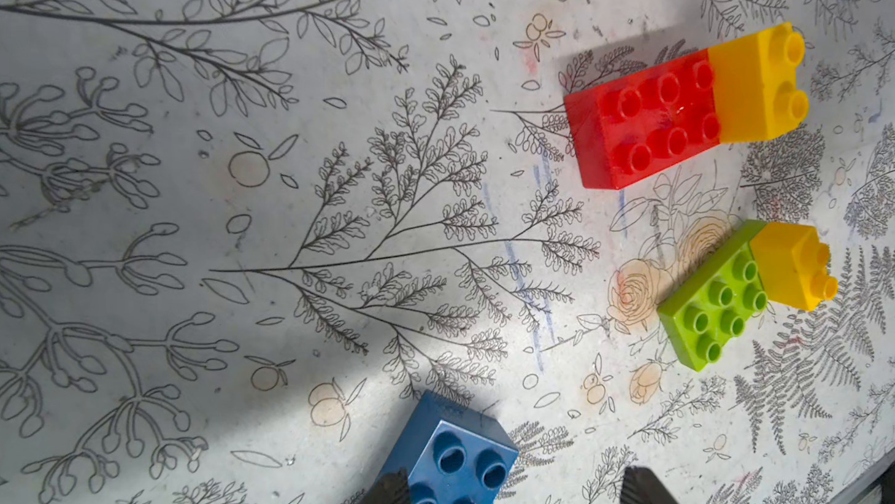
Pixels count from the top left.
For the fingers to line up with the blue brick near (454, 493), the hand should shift 0.017 m left.
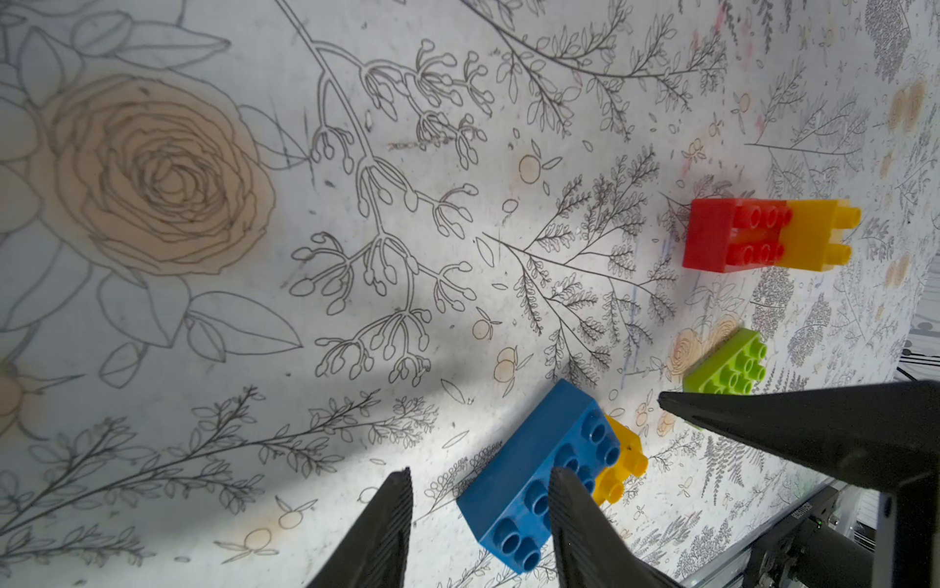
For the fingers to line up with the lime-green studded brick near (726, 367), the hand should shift 0.147 m right.
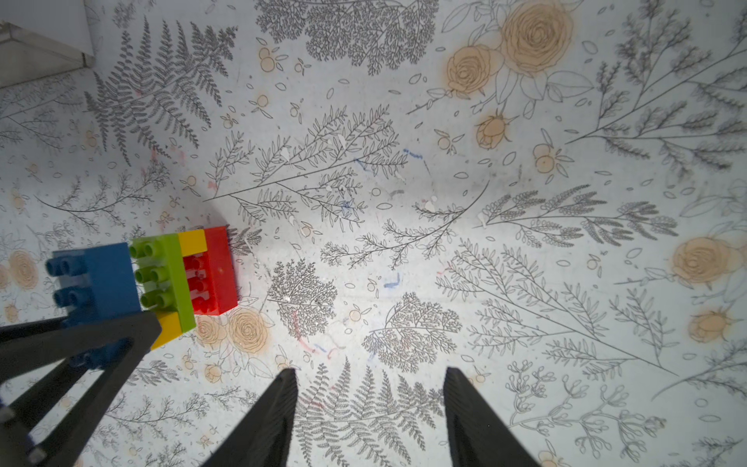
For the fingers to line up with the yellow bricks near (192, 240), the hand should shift 0.128 m left.
